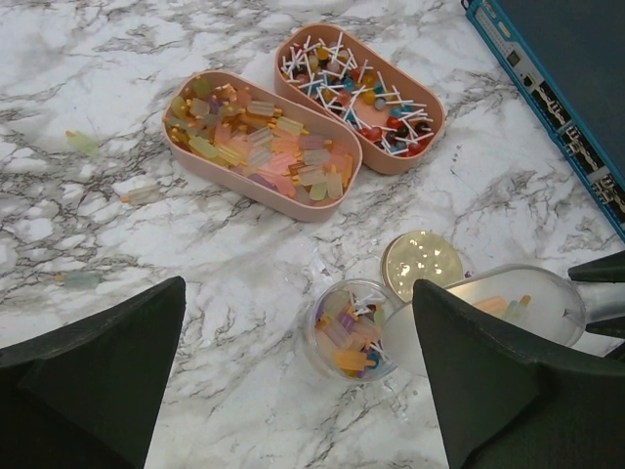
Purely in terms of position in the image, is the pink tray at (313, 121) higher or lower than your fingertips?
higher

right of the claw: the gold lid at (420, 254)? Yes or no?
yes

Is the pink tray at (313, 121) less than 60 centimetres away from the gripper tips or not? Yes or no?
yes

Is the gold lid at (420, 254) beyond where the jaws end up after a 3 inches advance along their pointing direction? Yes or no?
yes

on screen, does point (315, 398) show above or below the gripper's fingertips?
below

